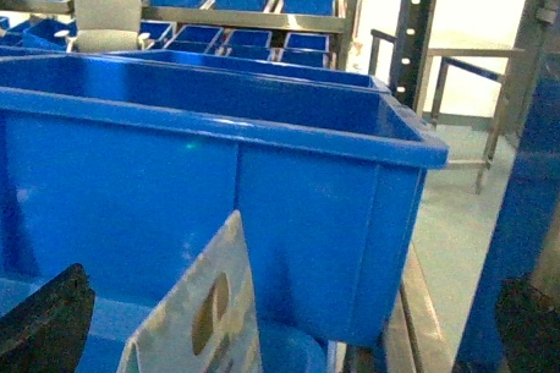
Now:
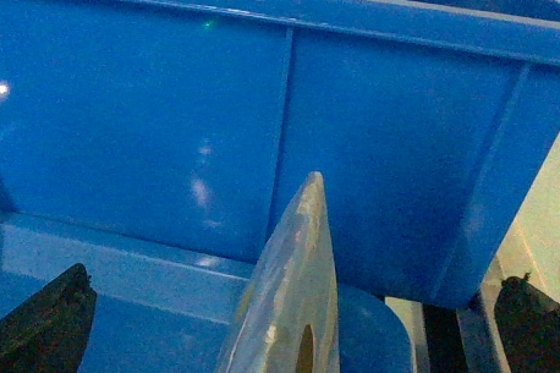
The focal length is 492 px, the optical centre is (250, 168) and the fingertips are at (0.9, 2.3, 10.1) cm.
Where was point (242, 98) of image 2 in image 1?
[208, 189]
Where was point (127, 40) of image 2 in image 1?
[132, 152]
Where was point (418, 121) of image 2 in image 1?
[324, 203]
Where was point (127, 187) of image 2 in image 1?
[129, 257]
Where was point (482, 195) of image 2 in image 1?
[370, 252]
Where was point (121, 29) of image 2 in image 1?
[128, 144]
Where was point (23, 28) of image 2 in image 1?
[63, 144]
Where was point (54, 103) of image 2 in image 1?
[79, 195]
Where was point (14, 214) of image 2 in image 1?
[39, 278]
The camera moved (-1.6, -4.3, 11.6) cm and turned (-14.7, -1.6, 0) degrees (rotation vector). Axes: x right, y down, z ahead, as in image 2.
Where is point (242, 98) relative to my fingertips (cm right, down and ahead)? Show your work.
Same point in image 1: (208, 189)
Lens distortion: small
Without the rotation = (208, 189) rotated by (14.7, 1.6, 0) degrees = (221, 61)
Parallax in y = 61 - 98 = -37 px
Pixels from centre = 61 - 168 = -107 px
Depth = (focal length · move down - pixels from centre · move ahead) / parallax = (492 · (-4.3) - (-107) · 11.6) / (-37) = (-2115.6 - (-1241.2)) / (-37) = -874.4 / (-37) = 23.6 cm
Right of the camera = (x - centre x) · depth / focal length = (242 - 250) · 23.6 / 492 = -0.4 cm
Down from the camera = (y - centre y) · depth / focal length = (98 - 168) · 23.6 / 492 = -3.4 cm
Offset = (right, down, depth) - fingertips = (-0.4, -3.4, 23.6) - (0.9, 2.3, 10.1) = (-1.3, -5.7, 13.5) cm
Is that point where the fingertips would close? no
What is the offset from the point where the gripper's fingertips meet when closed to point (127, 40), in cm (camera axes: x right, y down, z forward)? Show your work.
Same point in image 1: (132, 152)
Lens distortion: small
Without the rotation = (132, 152) rotated by (14.7, 1.6, 0) degrees = (142, 22)
Parallax in y = 22 - 40 = -18 px
Pixels from centre = 22 - 168 = -146 px
Depth = (focal length · move down - pixels from centre · move ahead) / parallax = (492 · (-4.3) - (-146) · 11.6) / (-18) = (-2115.6 - (-1693.6)) / (-18) = -422 / (-18) = 23.4 cm
Right of the camera = (x - centre x) · depth / focal length = (127 - 250) · 23.4 / 492 = -5.8 cm
Down from the camera = (y - centre y) · depth / focal length = (40 - 168) · 23.4 / 492 = -6.1 cm
Offset = (right, down, depth) - fingertips = (-5.8, -6.1, 23.4) - (0.9, 2.3, 10.1) = (-6.7, -8.4, 13.3) cm
Is that point where the fingertips would close? no
